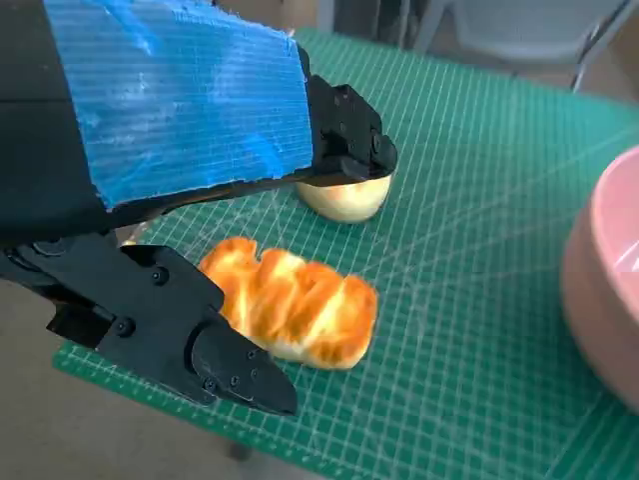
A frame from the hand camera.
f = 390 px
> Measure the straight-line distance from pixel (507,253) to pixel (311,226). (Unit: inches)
roughly 6.0in
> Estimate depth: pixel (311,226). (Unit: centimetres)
Estimated at 30.1cm.
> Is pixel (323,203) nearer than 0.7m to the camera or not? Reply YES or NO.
YES
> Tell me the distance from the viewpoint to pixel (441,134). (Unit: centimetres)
36.9cm, roughly.
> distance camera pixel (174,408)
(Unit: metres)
It's 0.223m away.
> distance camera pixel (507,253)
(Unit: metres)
I'd estimate 0.297m.
